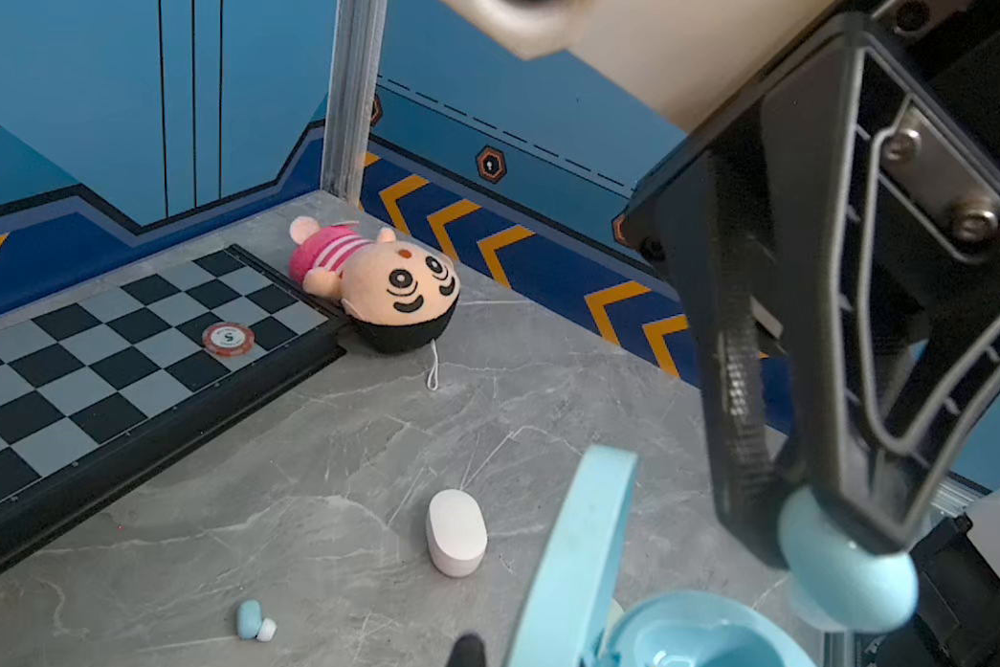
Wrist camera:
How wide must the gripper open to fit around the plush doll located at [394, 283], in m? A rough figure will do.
About 0.10m.
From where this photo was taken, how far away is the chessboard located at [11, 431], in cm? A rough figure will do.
About 42cm.
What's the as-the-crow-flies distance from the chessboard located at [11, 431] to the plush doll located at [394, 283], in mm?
About 297mm.
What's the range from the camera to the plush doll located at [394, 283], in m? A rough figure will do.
About 0.60m.
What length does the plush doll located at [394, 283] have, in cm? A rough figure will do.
About 18cm.
